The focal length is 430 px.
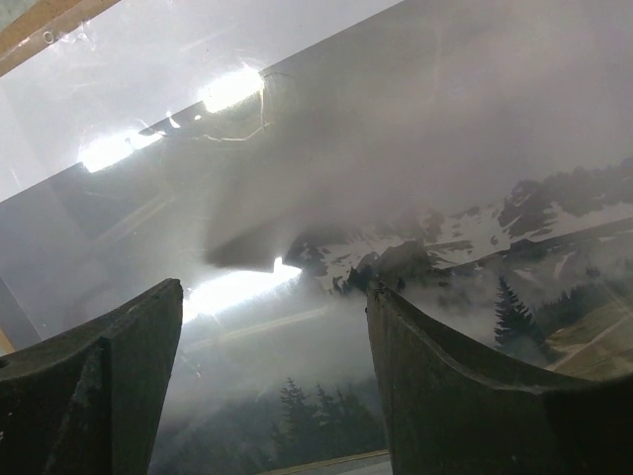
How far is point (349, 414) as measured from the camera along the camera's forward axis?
0.585 feet

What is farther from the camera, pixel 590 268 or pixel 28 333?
pixel 28 333

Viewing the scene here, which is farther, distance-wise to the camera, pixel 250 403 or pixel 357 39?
pixel 250 403

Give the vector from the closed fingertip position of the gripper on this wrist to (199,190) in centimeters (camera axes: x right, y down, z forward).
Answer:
(-2.7, -3.5, 0.4)

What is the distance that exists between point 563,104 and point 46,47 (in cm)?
16.7

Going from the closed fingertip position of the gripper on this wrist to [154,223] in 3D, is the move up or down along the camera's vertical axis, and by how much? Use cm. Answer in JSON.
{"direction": "up", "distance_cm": 2.3}

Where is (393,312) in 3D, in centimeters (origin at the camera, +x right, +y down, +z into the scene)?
(1.9, 1.9, 11.2)

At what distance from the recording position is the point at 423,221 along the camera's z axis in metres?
0.14

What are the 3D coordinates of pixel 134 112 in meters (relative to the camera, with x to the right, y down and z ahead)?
(-0.064, -0.043, 0.145)

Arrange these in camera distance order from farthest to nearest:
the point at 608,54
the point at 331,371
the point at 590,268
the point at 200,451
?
1. the point at 200,451
2. the point at 331,371
3. the point at 590,268
4. the point at 608,54

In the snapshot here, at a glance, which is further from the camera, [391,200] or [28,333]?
[28,333]

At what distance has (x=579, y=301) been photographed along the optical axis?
146 millimetres

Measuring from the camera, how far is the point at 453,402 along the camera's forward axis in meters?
0.07

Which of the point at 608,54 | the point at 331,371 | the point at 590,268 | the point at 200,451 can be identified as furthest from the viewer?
the point at 200,451

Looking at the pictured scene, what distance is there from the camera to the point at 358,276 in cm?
15.5

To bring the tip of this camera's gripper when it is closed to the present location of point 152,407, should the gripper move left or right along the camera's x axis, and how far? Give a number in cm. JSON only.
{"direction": "left", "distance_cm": 3.0}

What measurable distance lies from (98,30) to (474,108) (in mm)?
123

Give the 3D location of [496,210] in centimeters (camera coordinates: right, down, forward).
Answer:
(5.7, -0.9, 14.0)

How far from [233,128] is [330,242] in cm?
5.2

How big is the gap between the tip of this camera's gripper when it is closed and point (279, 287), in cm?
1.4

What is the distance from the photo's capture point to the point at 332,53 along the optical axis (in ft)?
0.42

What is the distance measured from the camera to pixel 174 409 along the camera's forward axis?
0.20 meters

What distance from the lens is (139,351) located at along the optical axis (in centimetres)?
10.5

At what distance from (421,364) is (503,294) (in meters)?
0.08

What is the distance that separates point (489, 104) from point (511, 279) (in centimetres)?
5.8

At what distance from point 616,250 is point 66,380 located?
0.15 m

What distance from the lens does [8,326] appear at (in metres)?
0.19
